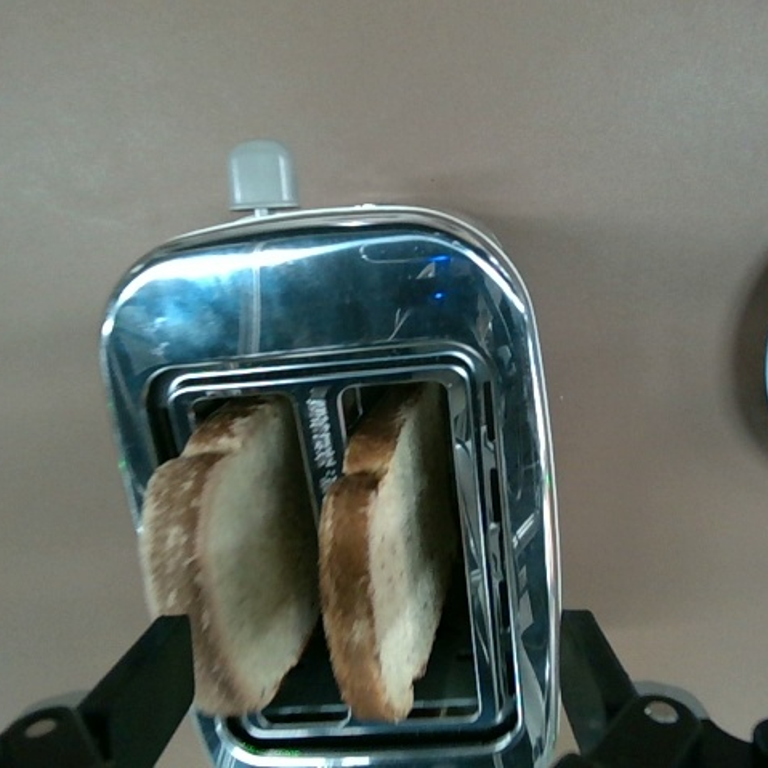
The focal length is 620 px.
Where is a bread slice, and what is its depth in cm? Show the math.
Pixel: (230, 534)
Endpoints: (209, 418), (253, 708)
Size in the image = sqrt((253 - 209)**2 + (708 - 418)**2) = 293 px
Actual size ~ 9.8 cm
Depth = focal length * actual size / size in the image = 620 * 9.8 / 293 = 20.7 cm
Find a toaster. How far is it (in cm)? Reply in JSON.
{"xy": [319, 310], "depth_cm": 19.7}
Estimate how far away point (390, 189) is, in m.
0.36
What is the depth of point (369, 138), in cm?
35.3
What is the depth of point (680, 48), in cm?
33.1
